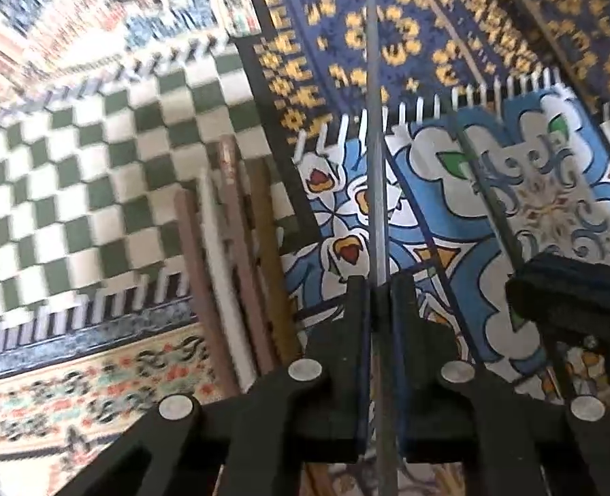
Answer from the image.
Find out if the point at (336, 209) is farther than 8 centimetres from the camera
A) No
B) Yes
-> B
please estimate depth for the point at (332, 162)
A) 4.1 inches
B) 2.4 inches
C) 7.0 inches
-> C
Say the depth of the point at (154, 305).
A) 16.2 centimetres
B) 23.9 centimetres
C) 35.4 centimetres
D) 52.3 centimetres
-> A
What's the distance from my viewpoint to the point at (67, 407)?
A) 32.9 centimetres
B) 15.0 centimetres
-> B
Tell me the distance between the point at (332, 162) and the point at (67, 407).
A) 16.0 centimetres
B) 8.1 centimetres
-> A
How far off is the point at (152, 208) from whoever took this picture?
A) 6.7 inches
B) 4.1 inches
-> A
